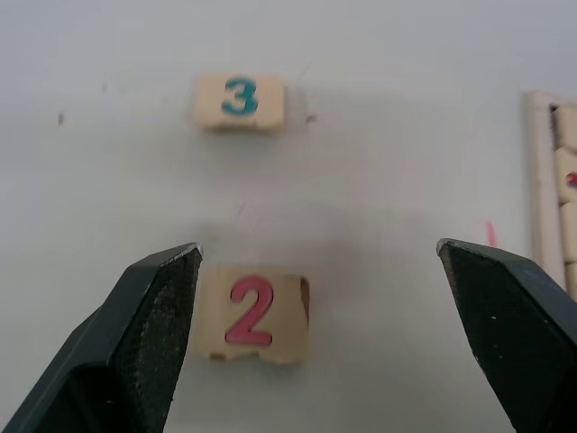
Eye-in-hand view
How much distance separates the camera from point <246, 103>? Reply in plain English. The depth is 143 millimeters.
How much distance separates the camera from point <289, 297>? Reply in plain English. The depth is 112 millimeters.
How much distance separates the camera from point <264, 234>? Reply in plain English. The depth is 126 millimeters.
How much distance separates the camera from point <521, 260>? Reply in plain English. The depth is 74 millimeters.
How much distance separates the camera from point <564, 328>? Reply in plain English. The depth is 58 millimeters.
